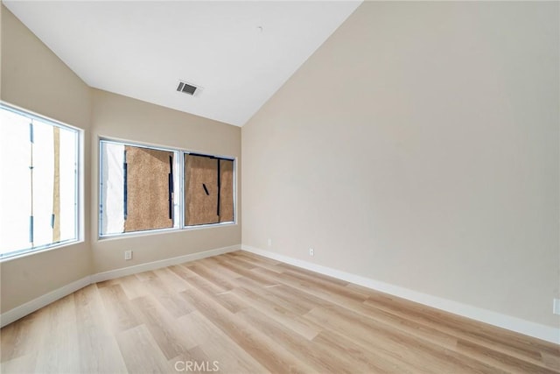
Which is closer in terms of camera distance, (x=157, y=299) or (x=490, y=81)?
(x=490, y=81)

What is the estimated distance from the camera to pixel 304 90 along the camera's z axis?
350 cm

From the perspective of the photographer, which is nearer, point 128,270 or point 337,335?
point 337,335

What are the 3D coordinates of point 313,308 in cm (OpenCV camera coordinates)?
(36, 131, 228)

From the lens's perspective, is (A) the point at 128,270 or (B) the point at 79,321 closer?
(B) the point at 79,321

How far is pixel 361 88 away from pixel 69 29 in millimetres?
3374

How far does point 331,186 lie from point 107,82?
3.42 m

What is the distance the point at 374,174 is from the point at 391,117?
2.37 feet

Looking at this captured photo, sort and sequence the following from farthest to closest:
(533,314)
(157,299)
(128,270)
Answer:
(128,270)
(157,299)
(533,314)

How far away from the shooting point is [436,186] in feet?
7.63

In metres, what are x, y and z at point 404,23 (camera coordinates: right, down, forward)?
(1.48, -1.94, 2.52)

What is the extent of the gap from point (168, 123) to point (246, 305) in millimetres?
3071

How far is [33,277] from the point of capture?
7.11 ft

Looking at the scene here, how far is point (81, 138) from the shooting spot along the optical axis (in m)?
2.78

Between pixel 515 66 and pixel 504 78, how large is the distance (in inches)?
4.4

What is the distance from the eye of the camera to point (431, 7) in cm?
233

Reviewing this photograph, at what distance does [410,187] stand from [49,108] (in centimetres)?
415

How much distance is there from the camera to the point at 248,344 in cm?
173

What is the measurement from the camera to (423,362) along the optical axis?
155cm

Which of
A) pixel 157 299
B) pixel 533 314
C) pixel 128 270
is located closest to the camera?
pixel 533 314

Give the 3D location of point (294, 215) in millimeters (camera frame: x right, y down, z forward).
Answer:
(247, 495, 3633)

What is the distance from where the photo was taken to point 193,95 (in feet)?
11.4

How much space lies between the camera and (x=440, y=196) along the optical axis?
7.54 ft
